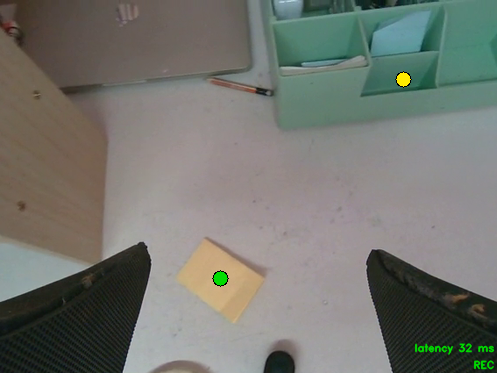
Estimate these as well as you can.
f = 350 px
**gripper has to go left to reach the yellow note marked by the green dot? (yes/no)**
Yes

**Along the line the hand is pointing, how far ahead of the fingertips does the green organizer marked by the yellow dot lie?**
26.8 cm

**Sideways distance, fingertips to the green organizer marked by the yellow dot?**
Right 15.1 cm

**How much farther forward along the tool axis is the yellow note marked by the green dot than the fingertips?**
9.0 cm

